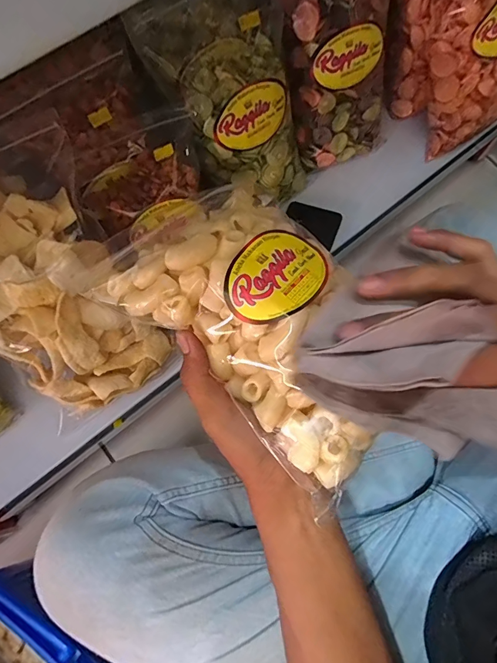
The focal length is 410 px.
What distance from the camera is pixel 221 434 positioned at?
28.4 cm

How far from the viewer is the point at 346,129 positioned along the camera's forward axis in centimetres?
53.6

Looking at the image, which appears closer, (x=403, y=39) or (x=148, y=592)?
(x=148, y=592)

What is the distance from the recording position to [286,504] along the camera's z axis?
0.996ft

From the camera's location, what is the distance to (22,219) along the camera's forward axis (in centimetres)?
38.1

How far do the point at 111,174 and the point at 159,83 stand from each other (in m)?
0.104

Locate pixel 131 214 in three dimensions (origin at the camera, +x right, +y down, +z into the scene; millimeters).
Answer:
(-125, -125, 434)

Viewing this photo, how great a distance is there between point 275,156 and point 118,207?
0.661 ft

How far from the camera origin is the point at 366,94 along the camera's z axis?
51.6 cm

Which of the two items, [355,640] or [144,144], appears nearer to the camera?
[355,640]

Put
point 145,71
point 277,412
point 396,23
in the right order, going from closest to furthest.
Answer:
point 277,412
point 145,71
point 396,23

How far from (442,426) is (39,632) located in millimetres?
370

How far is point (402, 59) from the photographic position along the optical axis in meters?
0.553

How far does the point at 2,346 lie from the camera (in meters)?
0.403

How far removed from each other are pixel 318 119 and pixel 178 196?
220mm

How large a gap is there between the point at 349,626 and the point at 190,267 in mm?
291

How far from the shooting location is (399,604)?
37.7 cm

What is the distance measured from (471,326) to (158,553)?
0.896ft

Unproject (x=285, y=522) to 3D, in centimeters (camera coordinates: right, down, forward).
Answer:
(2.8, 14.4, 30.6)

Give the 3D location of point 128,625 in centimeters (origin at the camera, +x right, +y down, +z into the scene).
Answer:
(-8.8, 21.7, 29.9)

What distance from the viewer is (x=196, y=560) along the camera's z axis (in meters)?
0.321

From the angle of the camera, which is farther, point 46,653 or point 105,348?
point 105,348

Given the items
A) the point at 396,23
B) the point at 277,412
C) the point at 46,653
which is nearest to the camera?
the point at 277,412
